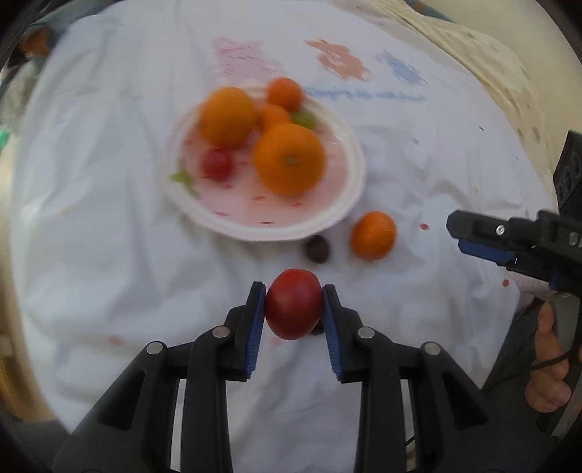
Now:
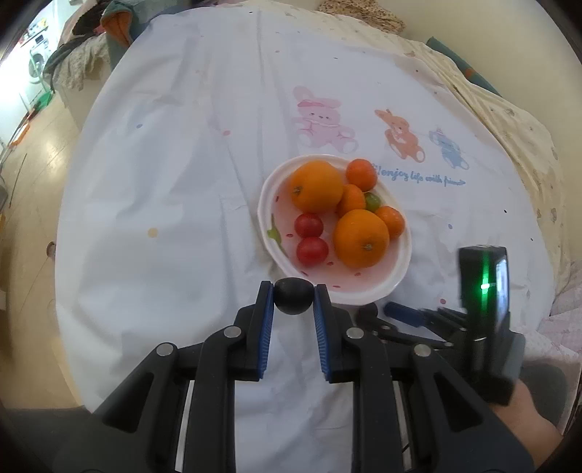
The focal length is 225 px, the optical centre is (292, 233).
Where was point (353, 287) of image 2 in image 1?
[290, 220]
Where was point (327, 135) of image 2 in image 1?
[248, 71]
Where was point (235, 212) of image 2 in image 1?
[141, 167]
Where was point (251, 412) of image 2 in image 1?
hidden
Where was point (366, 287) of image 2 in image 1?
[308, 218]
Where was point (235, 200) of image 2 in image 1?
[142, 155]
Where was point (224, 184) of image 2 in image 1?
[131, 144]
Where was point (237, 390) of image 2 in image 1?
hidden
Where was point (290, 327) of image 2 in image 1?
[213, 283]
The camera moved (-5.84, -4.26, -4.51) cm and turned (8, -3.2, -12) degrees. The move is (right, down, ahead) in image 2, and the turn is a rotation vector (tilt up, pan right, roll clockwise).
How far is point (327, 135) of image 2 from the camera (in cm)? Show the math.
Same point in image 1: (248, 71)
Lens distortion: too large to triangulate
Estimated depth ≈ 33.3 cm
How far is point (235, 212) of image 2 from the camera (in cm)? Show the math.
Same point in image 1: (141, 167)
Lens distortion: too large to triangulate
Estimated depth ≈ 23.3 cm
